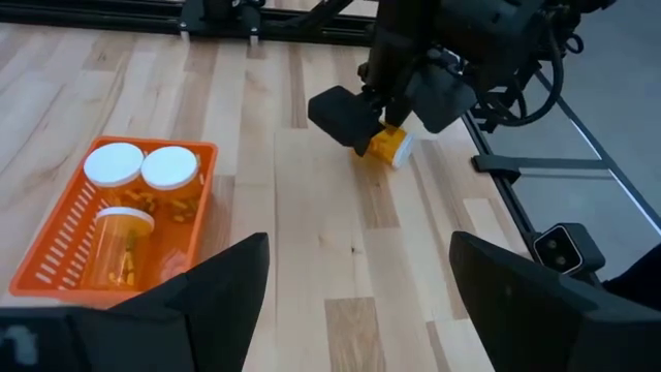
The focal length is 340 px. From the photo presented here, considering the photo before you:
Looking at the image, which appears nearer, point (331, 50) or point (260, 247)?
point (260, 247)

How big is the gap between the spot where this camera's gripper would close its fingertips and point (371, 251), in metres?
0.238

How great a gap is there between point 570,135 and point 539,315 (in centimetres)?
236.4

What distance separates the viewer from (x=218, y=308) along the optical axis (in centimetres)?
7.1

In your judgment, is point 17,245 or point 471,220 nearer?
point 17,245

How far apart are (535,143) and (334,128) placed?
194.6cm

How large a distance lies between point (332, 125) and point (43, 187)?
11.74 inches

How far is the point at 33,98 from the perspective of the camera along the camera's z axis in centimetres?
40.7

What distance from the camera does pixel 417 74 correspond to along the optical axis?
31.4 cm

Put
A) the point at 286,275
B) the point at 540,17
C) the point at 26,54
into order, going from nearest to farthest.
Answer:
the point at 540,17 < the point at 286,275 < the point at 26,54

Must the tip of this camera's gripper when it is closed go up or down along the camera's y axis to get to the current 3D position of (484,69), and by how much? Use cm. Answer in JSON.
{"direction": "up", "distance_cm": 10.7}

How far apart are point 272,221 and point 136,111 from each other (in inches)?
9.38

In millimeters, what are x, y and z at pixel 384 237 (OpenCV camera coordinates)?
(55, 51, 354)

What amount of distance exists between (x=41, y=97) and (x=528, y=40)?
53.1cm

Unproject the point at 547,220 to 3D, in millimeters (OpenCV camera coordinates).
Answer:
(1004, 148, 1548)

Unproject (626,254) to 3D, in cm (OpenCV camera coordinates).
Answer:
(131.8, 29.5, 148.4)

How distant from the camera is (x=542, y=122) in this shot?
6.580 feet

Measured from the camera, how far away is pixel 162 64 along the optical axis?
0.485 metres

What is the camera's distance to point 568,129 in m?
1.997

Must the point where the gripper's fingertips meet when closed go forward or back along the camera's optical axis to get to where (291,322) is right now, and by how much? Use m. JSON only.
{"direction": "forward", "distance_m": 0.178}

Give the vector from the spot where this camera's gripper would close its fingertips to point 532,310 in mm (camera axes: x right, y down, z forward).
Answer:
(31, 6, -41)

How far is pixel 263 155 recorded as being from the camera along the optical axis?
0.402 m

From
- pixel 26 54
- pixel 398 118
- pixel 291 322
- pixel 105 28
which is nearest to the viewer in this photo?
pixel 291 322

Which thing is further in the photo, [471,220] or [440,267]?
[471,220]

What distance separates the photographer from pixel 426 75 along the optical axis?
0.312m

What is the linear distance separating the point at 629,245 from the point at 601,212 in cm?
18.4

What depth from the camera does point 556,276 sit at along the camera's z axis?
73mm
